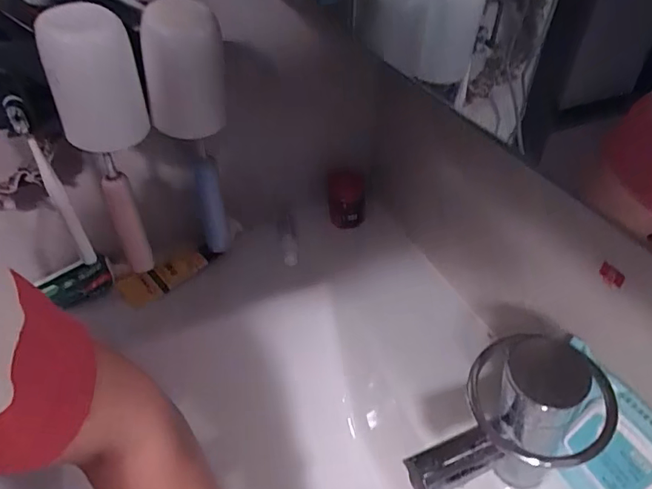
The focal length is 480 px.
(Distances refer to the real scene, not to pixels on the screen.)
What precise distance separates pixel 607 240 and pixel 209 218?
0.493 meters

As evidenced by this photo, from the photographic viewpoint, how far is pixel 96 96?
375 millimetres

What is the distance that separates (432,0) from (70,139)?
0.353 m

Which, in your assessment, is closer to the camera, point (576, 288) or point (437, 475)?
point (437, 475)

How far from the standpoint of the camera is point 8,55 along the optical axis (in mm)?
395

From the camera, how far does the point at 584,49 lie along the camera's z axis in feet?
2.520

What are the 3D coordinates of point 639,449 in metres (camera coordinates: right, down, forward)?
(0.239, 0.157, 0.369)

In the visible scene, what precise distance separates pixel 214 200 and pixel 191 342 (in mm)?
191

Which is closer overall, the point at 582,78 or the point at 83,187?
the point at 83,187

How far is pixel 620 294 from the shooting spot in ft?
1.637

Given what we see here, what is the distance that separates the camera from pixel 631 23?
0.736 metres

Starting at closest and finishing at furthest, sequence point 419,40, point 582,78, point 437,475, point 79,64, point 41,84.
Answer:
point 437,475 → point 79,64 → point 41,84 → point 419,40 → point 582,78

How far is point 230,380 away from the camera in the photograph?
1.936ft

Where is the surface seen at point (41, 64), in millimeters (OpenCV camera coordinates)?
(-222, -141, 379)

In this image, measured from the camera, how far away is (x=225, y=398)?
0.593 meters

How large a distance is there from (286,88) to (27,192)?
12.74 inches

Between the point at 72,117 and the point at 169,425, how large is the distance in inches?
10.37

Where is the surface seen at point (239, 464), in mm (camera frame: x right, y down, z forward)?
(-105, 269, 591)

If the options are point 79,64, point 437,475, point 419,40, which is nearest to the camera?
point 437,475

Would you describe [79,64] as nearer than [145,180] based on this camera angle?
Yes

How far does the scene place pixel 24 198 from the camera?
51.4cm

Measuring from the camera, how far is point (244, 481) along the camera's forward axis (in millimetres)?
586

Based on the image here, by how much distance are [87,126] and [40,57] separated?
5.9 centimetres
